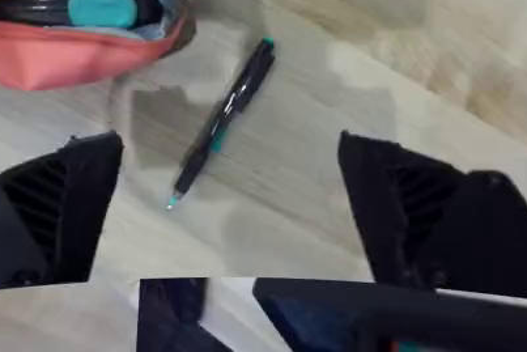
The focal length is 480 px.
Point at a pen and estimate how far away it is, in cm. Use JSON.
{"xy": [224, 122], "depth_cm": 34.6}
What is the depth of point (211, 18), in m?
0.338
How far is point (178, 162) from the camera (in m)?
0.357
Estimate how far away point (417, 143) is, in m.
0.360
